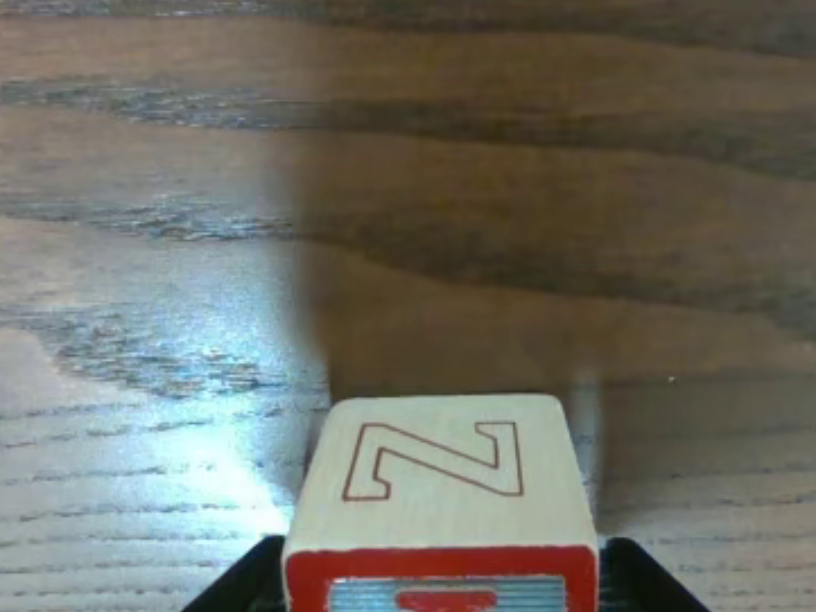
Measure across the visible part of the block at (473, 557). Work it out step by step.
Physical size ≈ 3.0 cm
Endpoints: (283, 557), (595, 557)
Size in pixels = 595 - 283 = 312 px
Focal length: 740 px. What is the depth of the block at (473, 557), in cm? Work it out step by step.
Depth = focal length * physical size / size in pixels = 740 * 3.0 / 312 = 7.1 cm
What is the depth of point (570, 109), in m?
0.08
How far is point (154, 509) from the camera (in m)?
0.10
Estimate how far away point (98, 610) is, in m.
0.11
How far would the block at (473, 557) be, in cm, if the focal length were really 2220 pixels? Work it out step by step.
Depth = focal length * physical size / size in pixels = 2220 * 3.0 / 312 = 21.3 cm
